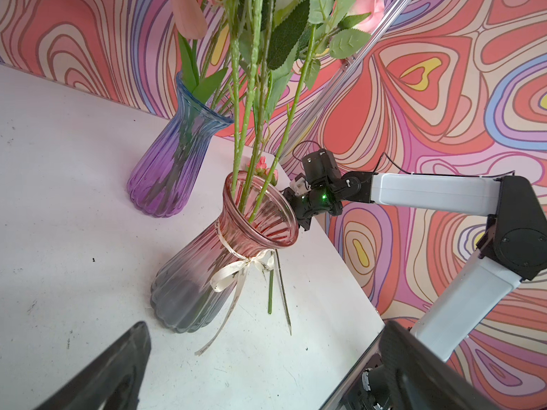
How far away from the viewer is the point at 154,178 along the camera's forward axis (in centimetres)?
37.9

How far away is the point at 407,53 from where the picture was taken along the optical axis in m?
0.769

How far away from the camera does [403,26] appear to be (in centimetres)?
78.2

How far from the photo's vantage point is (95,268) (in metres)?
0.308

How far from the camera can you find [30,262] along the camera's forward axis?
0.267m

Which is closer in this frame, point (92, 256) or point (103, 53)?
point (92, 256)

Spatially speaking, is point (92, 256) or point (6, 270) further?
point (92, 256)

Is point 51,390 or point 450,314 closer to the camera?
point 51,390

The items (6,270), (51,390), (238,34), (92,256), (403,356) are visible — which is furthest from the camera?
(92,256)

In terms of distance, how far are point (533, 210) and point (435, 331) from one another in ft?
0.731

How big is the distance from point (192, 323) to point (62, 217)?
0.229m

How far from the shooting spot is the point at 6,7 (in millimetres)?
392

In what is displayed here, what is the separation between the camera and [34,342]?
0.763ft

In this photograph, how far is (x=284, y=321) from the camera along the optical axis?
1.540 ft

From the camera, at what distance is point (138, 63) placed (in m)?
0.554

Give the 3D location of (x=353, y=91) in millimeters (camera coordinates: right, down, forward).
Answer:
(294, -391, 876)

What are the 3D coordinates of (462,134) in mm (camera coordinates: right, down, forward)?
(524, -185, 675)

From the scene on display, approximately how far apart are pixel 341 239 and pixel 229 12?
2.607 ft

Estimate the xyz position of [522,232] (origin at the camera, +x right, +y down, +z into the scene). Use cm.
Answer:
(34.9, 3.6, 34.6)

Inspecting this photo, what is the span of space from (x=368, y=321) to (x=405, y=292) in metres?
0.165

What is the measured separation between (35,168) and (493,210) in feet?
2.276

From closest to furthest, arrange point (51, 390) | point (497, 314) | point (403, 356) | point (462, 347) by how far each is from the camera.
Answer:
point (403, 356)
point (51, 390)
point (497, 314)
point (462, 347)

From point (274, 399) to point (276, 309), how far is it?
0.139m
